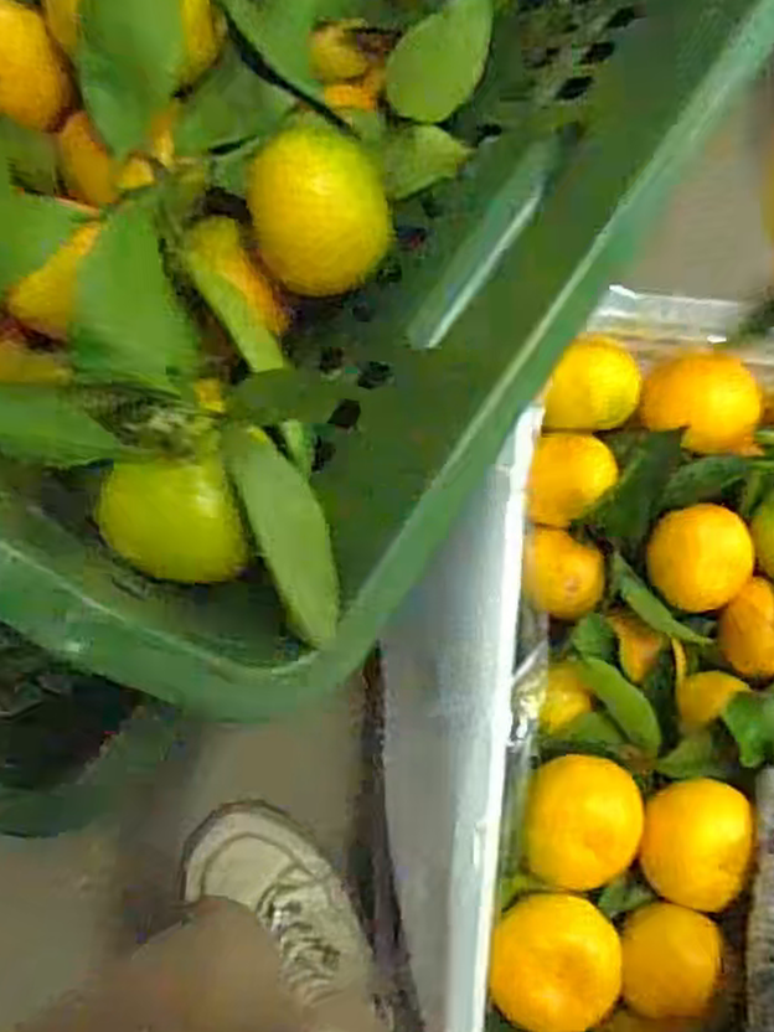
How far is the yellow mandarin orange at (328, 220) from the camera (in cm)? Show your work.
Edge pixels: (318, 124), (318, 296)
Physical size: about 6.5 cm
Size in pixels = 296 - 124 = 172 px
Focal length: about 960 px
Distance = focal length * physical size / size in pixels = 960 * 6.5 / 172 = 36.3 cm
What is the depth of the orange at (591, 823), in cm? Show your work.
Edge pixels: (580, 754), (580, 892)
Physical size: about 7.0 cm
Size in pixels = 892 - 754 = 138 px
Distance = focal length * physical size / size in pixels = 960 * 7.0 / 138 = 48.7 cm
